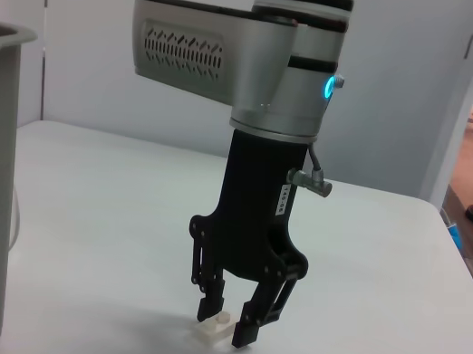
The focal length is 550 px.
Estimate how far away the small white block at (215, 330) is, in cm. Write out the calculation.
Physical size ~ 1.7 cm
Opposite edges: (209, 319), (221, 340)
Apparent size = sqrt((221 - 209)**2 + (340 - 319)**2) = 24 px
Distance = focal length * physical size / apparent size = 550 * 1.7 / 24 = 39.0 cm
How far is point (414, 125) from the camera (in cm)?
81.0
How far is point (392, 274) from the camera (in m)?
0.54
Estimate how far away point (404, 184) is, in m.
0.85
